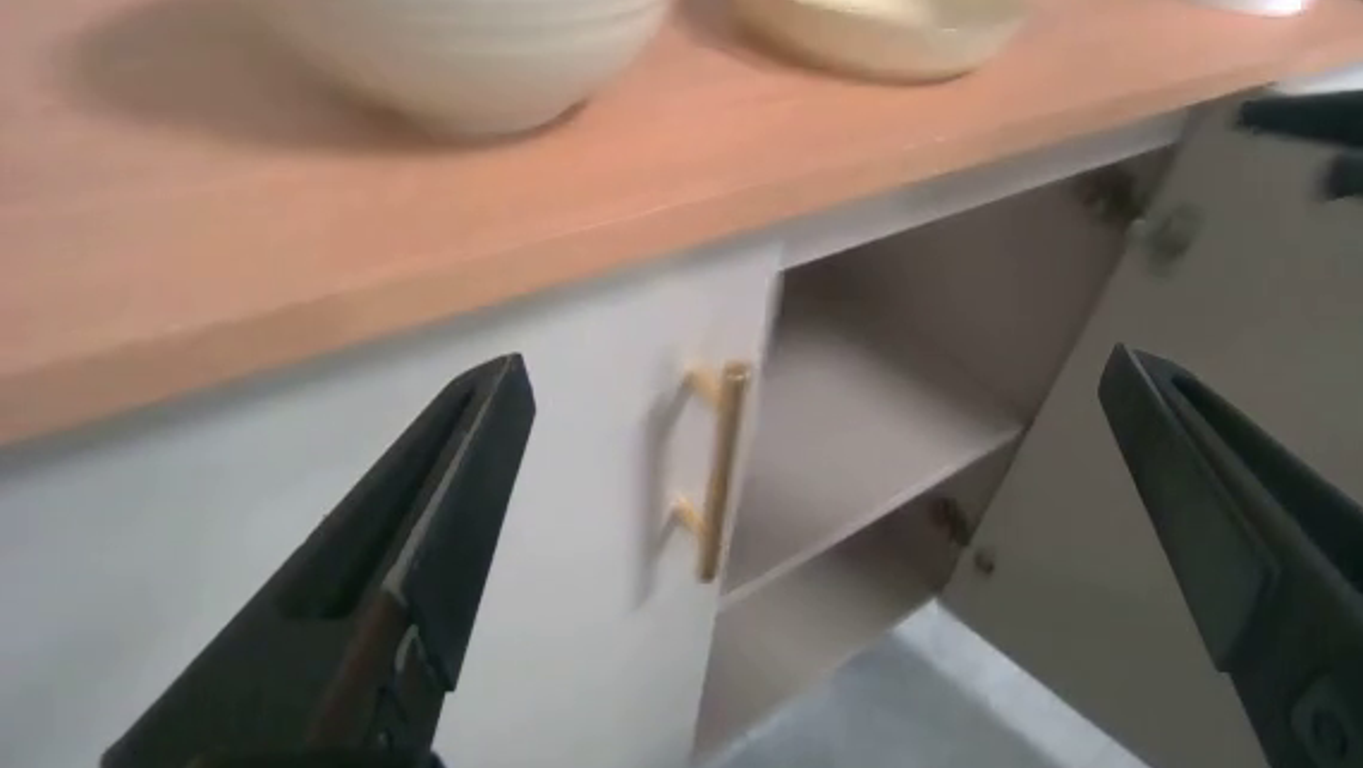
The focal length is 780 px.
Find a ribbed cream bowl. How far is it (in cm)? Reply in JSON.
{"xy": [469, 39], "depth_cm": 19.4}
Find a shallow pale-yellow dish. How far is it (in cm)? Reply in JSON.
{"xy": [883, 20], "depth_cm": 30.5}
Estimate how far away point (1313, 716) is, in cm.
7.7
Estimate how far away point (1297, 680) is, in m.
0.079
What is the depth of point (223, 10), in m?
0.264
